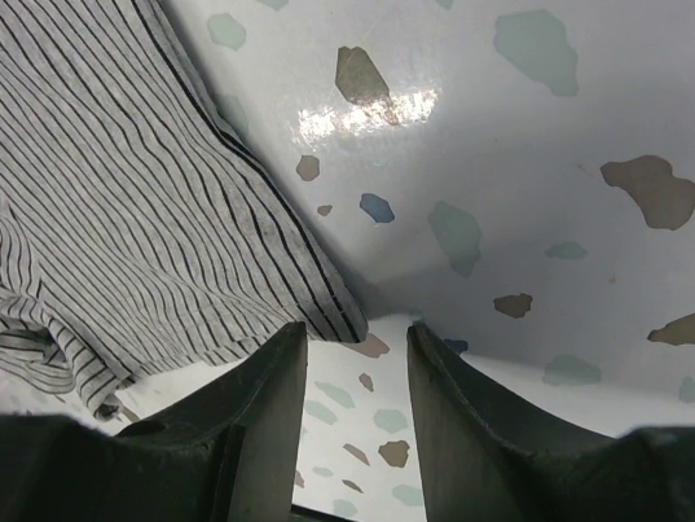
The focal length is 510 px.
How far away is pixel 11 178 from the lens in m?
0.194

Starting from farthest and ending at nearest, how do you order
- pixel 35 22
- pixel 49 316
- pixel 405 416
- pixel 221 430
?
1. pixel 49 316
2. pixel 405 416
3. pixel 35 22
4. pixel 221 430

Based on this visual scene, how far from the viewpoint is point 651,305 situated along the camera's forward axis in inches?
4.41

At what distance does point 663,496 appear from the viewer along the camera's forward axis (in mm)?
30

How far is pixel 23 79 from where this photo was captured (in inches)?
6.36

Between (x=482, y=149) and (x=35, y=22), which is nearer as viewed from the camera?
(x=482, y=149)

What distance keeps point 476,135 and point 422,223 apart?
27 millimetres

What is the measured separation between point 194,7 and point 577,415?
146 mm

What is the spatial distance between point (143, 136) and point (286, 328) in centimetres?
7.2

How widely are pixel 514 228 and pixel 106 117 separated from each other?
0.122 metres

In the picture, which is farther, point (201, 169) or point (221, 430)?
point (201, 169)

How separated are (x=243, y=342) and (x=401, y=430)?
0.216 feet

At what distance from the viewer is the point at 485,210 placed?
0.117m

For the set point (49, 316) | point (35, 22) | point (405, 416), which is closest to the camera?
point (35, 22)

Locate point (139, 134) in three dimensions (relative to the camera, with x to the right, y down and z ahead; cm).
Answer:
(-6.2, -3.8, 15.2)

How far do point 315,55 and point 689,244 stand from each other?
0.089m

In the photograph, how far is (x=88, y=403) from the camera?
22.6 centimetres

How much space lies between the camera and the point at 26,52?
0.154m

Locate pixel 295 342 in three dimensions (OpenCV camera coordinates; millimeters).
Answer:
(-13, 20, 125)

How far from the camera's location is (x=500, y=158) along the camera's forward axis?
0.357ft

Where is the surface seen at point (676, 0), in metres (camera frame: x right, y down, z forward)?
(0.053, -0.042, 0.080)

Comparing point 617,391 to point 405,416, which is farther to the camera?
point 405,416

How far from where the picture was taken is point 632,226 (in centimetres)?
10.4
